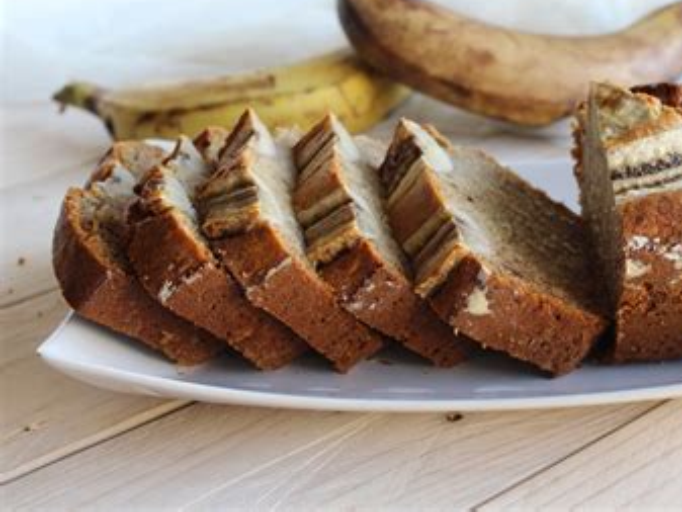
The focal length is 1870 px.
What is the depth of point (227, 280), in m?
0.70
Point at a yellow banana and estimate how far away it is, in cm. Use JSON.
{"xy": [243, 92], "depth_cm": 93.6}
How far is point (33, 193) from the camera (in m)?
0.92
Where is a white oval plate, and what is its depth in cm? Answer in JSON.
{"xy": [464, 379], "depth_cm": 71.4}
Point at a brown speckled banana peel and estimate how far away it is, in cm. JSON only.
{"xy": [504, 53], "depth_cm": 94.8}
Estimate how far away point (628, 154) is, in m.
0.71
